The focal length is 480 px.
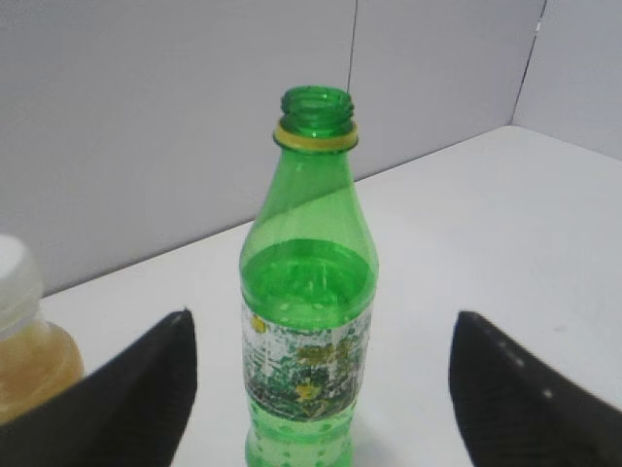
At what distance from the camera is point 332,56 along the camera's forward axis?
51.3 cm

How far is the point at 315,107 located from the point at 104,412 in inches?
5.13

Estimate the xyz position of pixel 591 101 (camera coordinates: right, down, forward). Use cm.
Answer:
(42.7, -18.2, 74.1)

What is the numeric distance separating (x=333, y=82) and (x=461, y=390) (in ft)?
1.520

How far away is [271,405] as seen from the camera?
0.734 feet

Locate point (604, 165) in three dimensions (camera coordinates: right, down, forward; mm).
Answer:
(453, -85, 752)

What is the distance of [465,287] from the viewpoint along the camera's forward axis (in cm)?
46.5

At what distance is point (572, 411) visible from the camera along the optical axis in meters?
0.076

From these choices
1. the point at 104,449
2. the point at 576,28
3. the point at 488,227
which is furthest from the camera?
the point at 576,28

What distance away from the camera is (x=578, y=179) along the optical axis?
0.702 meters

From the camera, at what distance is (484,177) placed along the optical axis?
2.230 feet

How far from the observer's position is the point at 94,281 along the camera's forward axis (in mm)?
428

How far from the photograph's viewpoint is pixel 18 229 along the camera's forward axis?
383 millimetres

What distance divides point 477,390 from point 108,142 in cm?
37.3

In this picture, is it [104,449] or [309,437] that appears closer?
[104,449]

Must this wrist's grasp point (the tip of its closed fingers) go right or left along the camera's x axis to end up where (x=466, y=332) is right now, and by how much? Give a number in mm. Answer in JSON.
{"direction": "right", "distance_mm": 32}

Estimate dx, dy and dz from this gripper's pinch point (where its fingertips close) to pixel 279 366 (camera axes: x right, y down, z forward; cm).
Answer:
(-1.7, 3.1, 8.7)

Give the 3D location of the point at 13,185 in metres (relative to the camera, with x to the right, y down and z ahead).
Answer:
(-0.228, -0.026, 0.364)

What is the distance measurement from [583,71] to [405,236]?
0.446m

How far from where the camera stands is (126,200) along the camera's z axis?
0.436 metres

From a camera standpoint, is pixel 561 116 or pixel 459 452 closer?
pixel 459 452

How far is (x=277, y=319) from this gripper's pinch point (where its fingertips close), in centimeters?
7.6

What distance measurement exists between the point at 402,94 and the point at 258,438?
0.482 meters

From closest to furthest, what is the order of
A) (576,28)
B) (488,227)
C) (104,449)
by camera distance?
(104,449)
(488,227)
(576,28)

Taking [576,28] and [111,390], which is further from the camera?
[576,28]

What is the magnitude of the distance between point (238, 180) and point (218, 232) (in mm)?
61

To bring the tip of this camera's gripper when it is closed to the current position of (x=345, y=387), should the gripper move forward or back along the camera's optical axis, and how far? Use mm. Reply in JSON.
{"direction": "forward", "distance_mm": 101}
